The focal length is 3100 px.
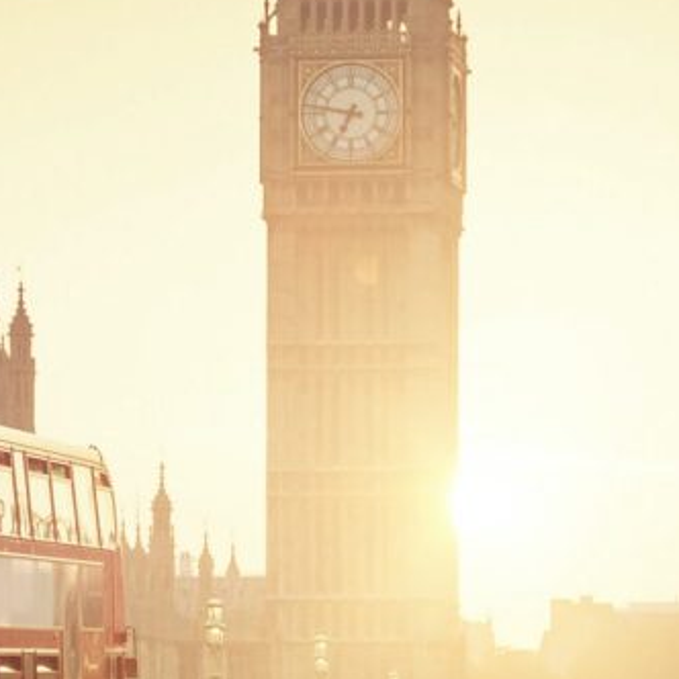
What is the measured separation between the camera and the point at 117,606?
33.5 metres

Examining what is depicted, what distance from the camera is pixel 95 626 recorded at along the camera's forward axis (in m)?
31.8

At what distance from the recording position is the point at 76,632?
101 feet

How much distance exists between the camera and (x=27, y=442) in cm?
2880

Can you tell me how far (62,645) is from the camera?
30.1 m
